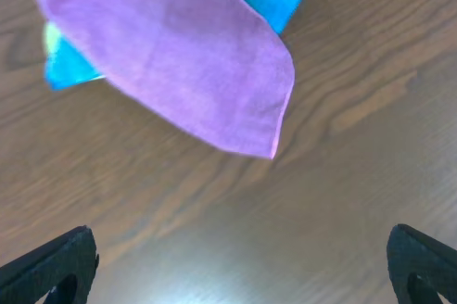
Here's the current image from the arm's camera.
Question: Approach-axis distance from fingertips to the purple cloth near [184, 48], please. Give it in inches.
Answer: 9.4 in

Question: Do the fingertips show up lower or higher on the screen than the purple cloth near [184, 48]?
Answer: Lower

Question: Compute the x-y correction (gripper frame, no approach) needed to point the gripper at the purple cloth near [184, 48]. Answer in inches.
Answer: Left 2.1 in; up 1.2 in

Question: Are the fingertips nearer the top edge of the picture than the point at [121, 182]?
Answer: No

